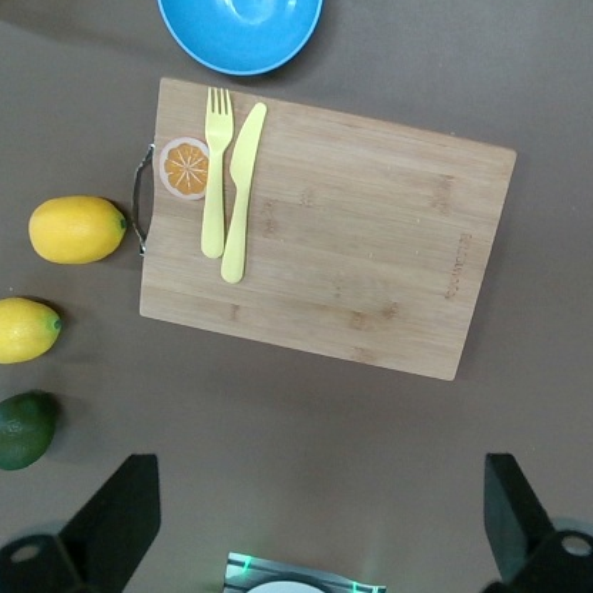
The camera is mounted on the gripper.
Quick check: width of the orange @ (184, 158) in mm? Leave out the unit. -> 45
